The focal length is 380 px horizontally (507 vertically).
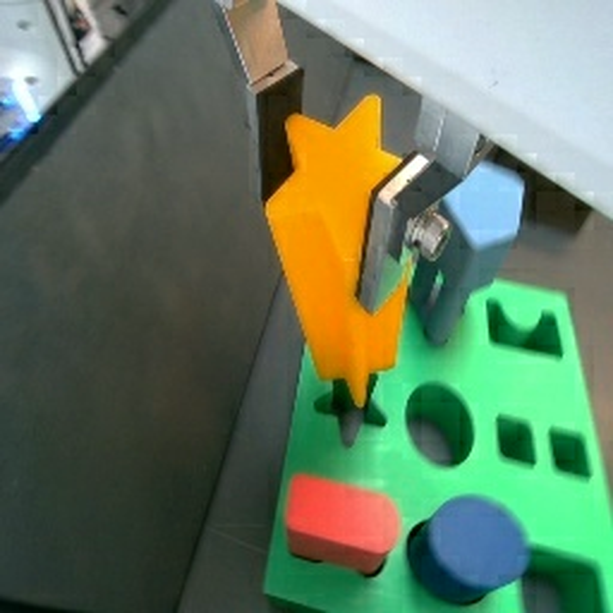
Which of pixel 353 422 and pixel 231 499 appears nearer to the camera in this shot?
pixel 353 422

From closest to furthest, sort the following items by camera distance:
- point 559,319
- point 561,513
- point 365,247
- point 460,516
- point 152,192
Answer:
point 365,247, point 460,516, point 561,513, point 152,192, point 559,319

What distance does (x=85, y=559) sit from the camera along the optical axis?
0.769 ft

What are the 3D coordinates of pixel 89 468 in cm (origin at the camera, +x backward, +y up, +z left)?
(-24.4, -7.8, 13.8)

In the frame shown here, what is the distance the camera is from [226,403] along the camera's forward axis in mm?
331

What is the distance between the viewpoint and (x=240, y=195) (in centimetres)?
38.3

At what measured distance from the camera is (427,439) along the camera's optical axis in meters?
0.327

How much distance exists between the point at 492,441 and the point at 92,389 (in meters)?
0.290

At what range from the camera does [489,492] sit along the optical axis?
0.265 m

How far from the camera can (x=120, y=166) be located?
29.4cm

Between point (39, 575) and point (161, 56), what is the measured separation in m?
0.316

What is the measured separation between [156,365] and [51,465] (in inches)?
3.31

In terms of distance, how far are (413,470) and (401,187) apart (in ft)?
0.683

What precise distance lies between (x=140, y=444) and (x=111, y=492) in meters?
0.030

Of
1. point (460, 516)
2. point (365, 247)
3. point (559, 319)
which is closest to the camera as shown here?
point (365, 247)

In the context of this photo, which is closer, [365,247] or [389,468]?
[365,247]

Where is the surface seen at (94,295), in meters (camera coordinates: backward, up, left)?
(-0.264, 0.007, 0.145)

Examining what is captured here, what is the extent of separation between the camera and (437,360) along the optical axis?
1.025 ft

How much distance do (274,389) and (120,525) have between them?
0.497ft

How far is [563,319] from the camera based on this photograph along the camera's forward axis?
0.332 meters

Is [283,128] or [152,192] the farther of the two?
[152,192]

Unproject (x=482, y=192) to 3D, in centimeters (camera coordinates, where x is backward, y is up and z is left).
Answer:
(-25.3, 5.9, -12.4)

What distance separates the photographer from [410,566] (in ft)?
0.793
